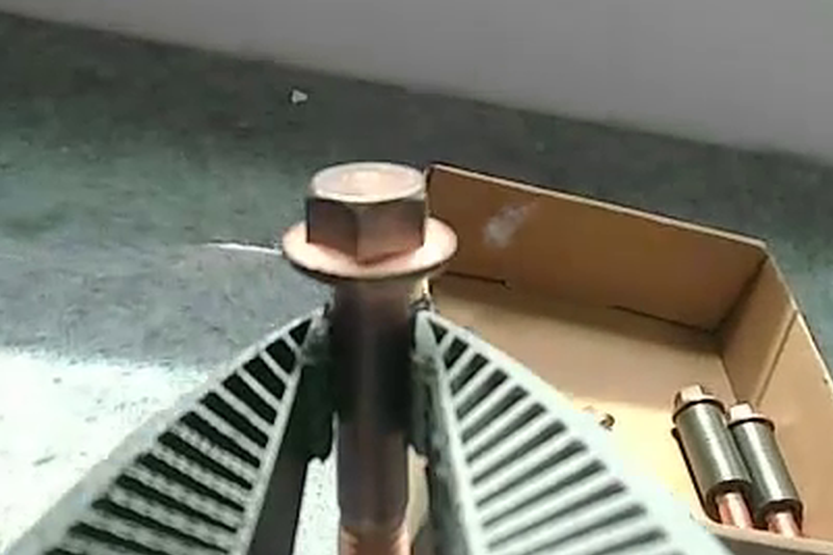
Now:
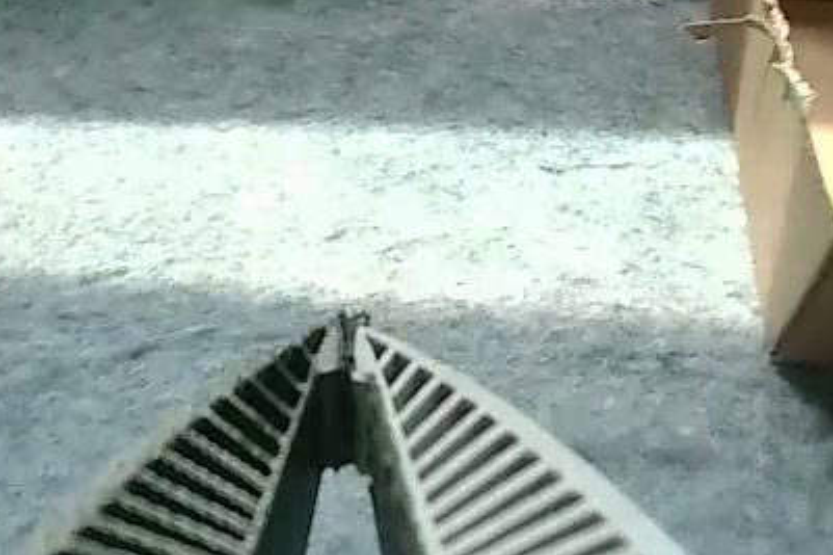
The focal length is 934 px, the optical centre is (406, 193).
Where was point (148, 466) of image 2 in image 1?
on the gripper
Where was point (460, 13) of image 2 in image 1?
[188, 260]
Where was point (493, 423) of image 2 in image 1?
on the gripper
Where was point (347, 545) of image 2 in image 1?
out of view
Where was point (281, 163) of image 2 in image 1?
[3, 387]
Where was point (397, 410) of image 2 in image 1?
on the gripper
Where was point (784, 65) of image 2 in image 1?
hidden
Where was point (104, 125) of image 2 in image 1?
out of view
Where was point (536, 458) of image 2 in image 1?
on the gripper
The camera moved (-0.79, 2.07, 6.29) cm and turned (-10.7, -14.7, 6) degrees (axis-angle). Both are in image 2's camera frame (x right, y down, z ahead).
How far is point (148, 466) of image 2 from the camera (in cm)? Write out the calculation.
In image 1: it moves with the camera, so can't triangulate
Estimated depth ≈ 9.7 cm
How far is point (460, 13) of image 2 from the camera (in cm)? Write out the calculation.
In image 1: (188, 260)
Lens distortion: small
Without the rotation = (188, 260) rotated by (10.7, 14.7, -6) degrees = (430, 94)
Shift in y = 94 - 13 = 81 px
Pixels from centre = 94 - 193 = -99 px
Depth = (focal length * move down - pixels from centre * move ahead) / shift = (934 * 2.07 - (-99) * 6.29) / 81 = (1933.38 - (-622.71)) / 81 = 2556.09 / 81 = 31.6 cm
